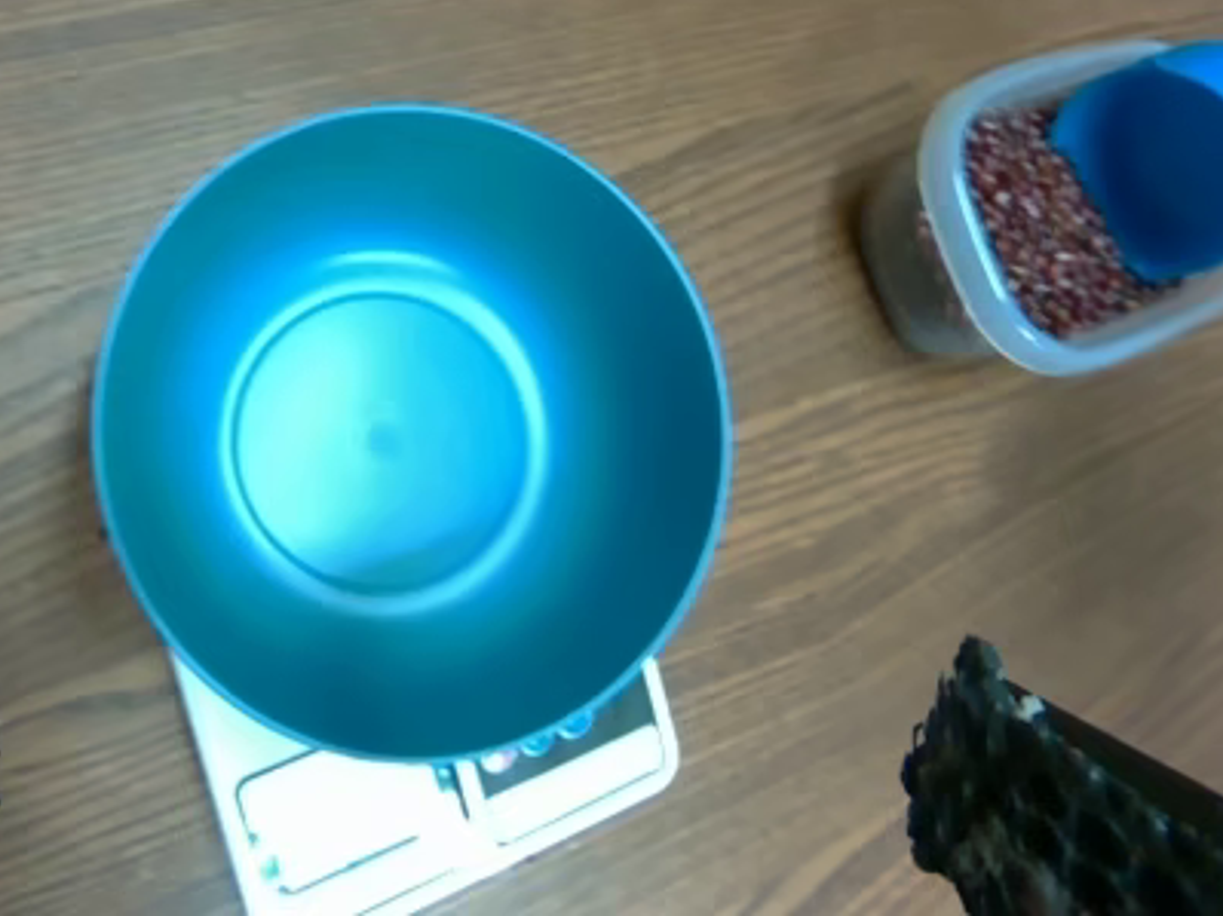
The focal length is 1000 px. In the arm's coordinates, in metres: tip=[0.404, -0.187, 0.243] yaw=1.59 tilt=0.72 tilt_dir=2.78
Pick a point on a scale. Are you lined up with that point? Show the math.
Scale: at (357, 837)
Spot straight below the gripper: (250, 623)
Gap right in the picture ≈ 0.041 m
Gap up in the picture ≈ -0.068 m
Picture right, in the arm's axes = (cos(yaw), sin(yaw)) = (cos(1.59), sin(1.59)) = (-0.019, 1.000)
Picture up, in the arm's axes = (-sin(yaw), cos(yaw)) = (-1.000, -0.019)
Move = gap right × picture right + gap up × picture up = 0.041 × (-0.019, 1.000) + (-0.068) × (-1.000, -0.019) = (0.067, 0.042) m
Target = tip + move = (0.404, -0.187) + (0.067, 0.042) = (0.471, -0.145) m
Distance to move = √(0.067² + 0.042²) = 0.079 m
Lined up (within 0.02 m)? 0.079 ≥ 0.02, so no
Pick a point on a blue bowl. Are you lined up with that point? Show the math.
Blue bowl: at (412, 390)
Spot straight below the gripper: (250, 623)
Gap right in the picture ≈ 0.048 m
Gap up in the picture ≈ 0.071 m
Picture right, in the arm's axes = (cos(yaw), sin(yaw)) = (cos(1.59), sin(1.59)) = (-0.019, 1.000)
Picture up, in the arm's axes = (-sin(yaw), cos(yaw)) = (-1.000, -0.019)
Move = gap right × picture right + gap up × picture up = 0.048 × (-0.019, 1.000) + 0.071 × (-1.000, -0.019) = (-0.072, 0.047) m
Target = tip + move = (0.404, -0.187) + (-0.072, 0.047) = (0.332, -0.140) m
Distance to move = √((-0.072)² + 0.047²) = 0.086 m
Lined up (within 0.02 m)? 0.086 ≥ 0.02, so no
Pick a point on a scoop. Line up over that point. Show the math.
Scoop: at (1187, 133)
Spot straight below the gripper: (250, 623)
Gap right in the picture ≈ 0.326 m
Gap up in the picture ≈ 0.175 m
Picture right, in the arm's axes = (cos(yaw), sin(yaw)) = (cos(1.59), sin(1.59)) = (-0.019, 1.000)
Picture up, in the arm's axes = (-sin(yaw), cos(yaw)) = (-1.000, -0.019)
Move = gap right × picture right + gap up × picture up = 0.326 × (-0.019, 1.000) + 0.175 × (-1.000, -0.019) = (-0.181, 0.323) m
Target = tip + move = (0.404, -0.187) + (-0.181, 0.323) = (0.223, 0.136) m
Distance to move = √((-0.181)² + 0.323²) = 0.370 m
Lined up already (within 0.02 m)? 0.370 ≥ 0.02, so no
